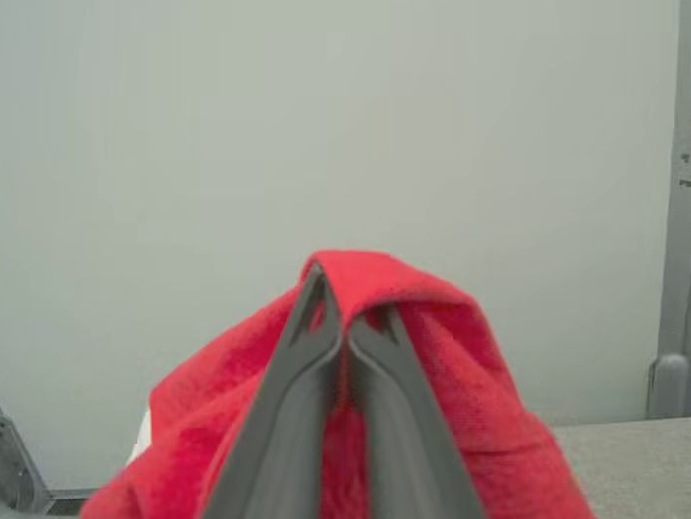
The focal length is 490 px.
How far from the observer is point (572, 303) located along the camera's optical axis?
59.7 centimetres

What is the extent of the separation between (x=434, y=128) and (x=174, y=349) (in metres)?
0.461

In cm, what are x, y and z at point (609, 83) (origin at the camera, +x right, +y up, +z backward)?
(27.4, 18.2, -49.7)

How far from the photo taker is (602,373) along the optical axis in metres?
0.633

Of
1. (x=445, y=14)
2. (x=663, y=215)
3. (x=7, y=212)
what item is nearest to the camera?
(x=445, y=14)

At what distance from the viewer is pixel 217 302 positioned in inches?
25.21

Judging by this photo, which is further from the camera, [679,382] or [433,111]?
[679,382]

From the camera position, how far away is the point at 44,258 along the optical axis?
638mm

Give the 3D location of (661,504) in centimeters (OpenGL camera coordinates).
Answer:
(19.4, -15.0, -29.7)

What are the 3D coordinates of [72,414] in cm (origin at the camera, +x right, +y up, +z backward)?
(-43.3, -24.7, -74.4)

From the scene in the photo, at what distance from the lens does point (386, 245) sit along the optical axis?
58.6 centimetres

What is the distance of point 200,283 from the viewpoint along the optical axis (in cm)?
63.2

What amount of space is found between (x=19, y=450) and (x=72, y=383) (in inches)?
6.60

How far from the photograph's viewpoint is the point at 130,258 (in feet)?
2.057

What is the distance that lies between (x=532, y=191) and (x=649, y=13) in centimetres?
20.4

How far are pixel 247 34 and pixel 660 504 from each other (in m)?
0.539

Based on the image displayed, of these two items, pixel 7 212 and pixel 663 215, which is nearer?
pixel 663 215

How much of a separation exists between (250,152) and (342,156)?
0.357 ft

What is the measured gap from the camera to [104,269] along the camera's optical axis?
63.6cm

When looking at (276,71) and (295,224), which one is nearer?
(276,71)

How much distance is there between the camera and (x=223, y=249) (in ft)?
2.000

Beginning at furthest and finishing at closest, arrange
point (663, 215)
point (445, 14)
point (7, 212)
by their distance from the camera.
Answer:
point (7, 212) > point (663, 215) > point (445, 14)

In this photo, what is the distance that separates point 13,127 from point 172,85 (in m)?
0.222
